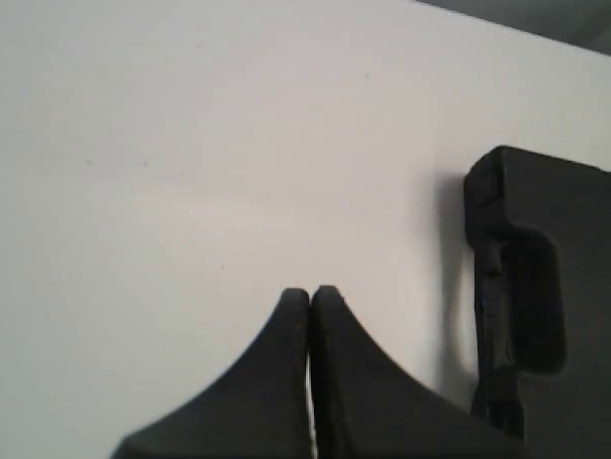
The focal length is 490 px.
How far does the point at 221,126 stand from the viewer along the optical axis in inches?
17.30

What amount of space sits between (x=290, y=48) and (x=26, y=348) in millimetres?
350

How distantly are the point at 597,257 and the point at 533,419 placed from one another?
14.2 cm

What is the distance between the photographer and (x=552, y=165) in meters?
0.42

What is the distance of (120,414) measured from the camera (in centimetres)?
33.4

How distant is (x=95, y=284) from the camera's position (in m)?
0.36

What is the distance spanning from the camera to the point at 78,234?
14.76 inches

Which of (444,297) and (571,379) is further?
(444,297)

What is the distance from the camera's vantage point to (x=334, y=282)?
39.9cm

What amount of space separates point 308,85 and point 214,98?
0.307ft

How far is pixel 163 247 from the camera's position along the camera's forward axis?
38.3cm

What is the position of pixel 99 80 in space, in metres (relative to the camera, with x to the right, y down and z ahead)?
(-0.181, -0.131, 0.434)

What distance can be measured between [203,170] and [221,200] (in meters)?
0.03

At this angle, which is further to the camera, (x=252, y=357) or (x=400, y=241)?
(x=400, y=241)

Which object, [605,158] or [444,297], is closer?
[444,297]

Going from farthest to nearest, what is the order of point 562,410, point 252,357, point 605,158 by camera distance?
point 605,158, point 562,410, point 252,357

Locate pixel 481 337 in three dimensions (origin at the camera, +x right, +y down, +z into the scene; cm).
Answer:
(13.0, 8.0, 37.2)

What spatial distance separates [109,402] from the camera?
1.099 feet

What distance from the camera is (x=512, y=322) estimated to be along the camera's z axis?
0.39 metres

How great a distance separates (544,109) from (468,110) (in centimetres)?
9.1

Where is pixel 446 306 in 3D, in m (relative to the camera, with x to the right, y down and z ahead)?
(0.116, 0.063, 0.410)

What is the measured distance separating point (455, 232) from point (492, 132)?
130 millimetres

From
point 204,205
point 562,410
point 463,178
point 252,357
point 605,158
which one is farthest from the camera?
point 605,158
